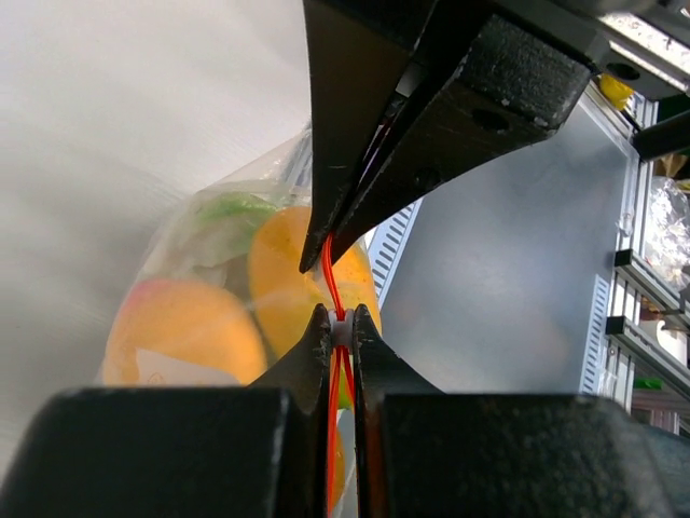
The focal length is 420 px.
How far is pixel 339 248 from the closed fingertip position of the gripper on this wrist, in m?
0.026

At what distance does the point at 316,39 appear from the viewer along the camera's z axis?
87 mm

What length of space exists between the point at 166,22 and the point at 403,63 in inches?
15.33

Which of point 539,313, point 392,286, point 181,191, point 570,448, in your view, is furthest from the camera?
point 539,313

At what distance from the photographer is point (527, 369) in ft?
1.731

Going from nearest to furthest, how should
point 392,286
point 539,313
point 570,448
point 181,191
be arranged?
point 570,448
point 181,191
point 392,286
point 539,313

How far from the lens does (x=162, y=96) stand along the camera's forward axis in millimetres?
365

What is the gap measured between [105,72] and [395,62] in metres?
0.355

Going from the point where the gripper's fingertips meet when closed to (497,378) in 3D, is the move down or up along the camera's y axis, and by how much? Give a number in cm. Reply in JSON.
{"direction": "down", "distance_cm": 11.9}

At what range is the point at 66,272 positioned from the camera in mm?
304

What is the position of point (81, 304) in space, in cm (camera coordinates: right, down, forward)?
(-19.5, 3.1, 30.5)

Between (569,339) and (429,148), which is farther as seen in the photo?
(569,339)

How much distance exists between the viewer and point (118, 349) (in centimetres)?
20.1

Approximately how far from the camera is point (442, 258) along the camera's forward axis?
492 mm

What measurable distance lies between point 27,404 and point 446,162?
318mm

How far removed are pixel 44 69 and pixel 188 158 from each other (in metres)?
0.119

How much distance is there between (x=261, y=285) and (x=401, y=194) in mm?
108

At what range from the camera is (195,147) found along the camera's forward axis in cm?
37.2

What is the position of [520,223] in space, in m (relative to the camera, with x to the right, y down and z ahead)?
(0.235, -0.053, 0.576)

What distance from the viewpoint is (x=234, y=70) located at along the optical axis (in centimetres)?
40.6

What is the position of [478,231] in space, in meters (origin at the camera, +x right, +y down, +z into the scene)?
(0.164, -0.039, 0.532)

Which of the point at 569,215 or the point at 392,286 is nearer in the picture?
the point at 392,286

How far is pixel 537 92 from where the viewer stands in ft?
0.248

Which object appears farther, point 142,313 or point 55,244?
point 55,244

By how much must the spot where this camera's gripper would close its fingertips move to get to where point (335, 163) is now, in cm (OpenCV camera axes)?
(-0.2, -4.6, -2.7)

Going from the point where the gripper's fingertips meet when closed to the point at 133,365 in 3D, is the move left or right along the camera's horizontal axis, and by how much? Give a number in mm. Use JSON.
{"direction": "left", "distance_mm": 98}
